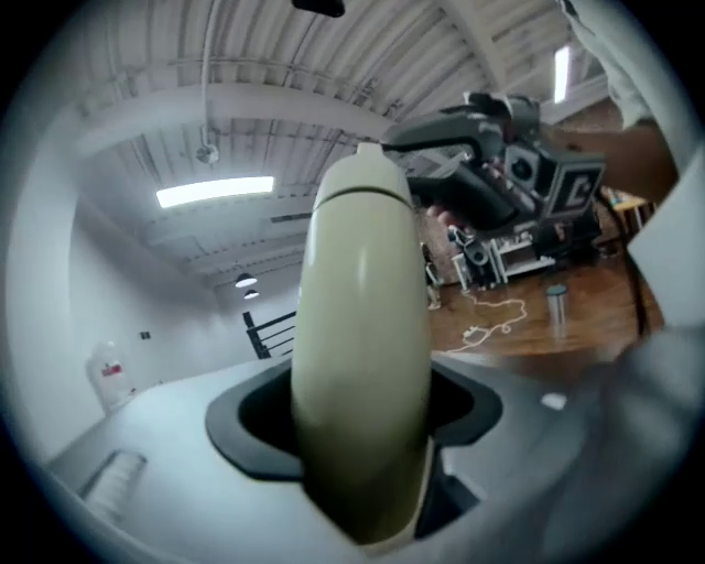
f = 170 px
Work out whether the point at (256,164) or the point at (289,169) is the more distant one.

The point at (289,169).

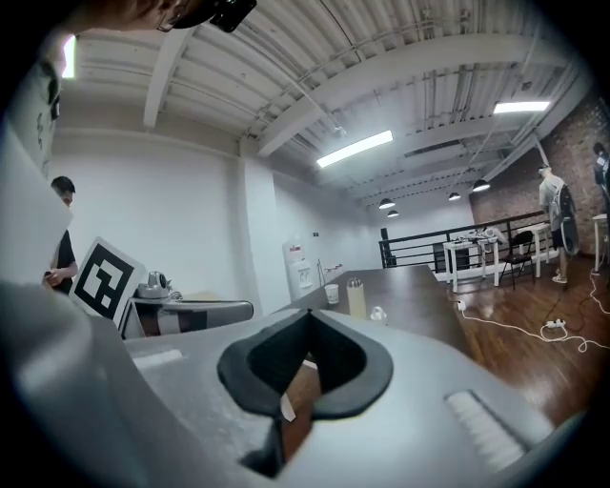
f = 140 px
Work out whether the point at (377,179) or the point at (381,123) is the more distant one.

The point at (377,179).

